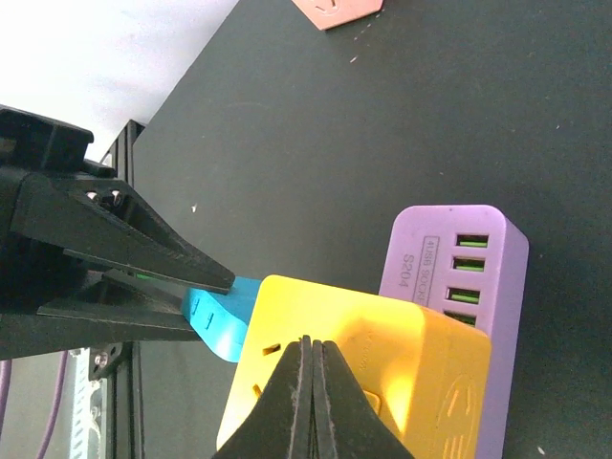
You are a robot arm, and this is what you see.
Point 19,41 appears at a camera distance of 0.502m.
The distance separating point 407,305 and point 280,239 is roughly 0.181m.
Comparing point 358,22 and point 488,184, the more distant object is point 358,22.
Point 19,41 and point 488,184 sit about 0.618m from each other.
